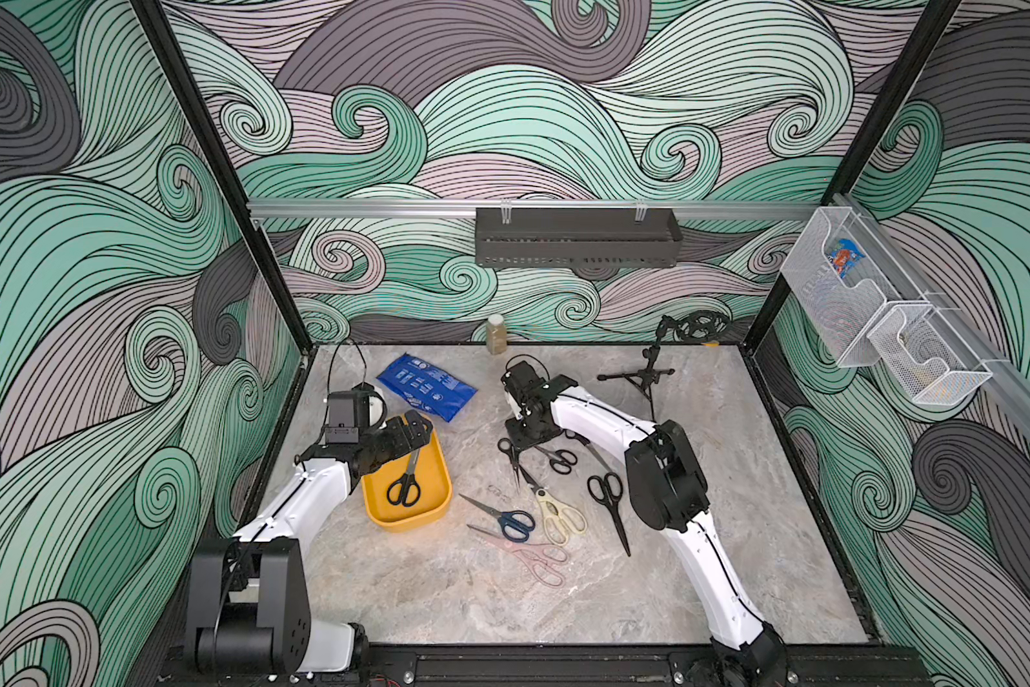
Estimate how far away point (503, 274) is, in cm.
111.8
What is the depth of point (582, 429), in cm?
73.2
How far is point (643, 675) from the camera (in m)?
0.759
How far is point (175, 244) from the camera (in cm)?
79.6
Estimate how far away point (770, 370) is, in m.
1.195
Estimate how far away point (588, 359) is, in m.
1.216
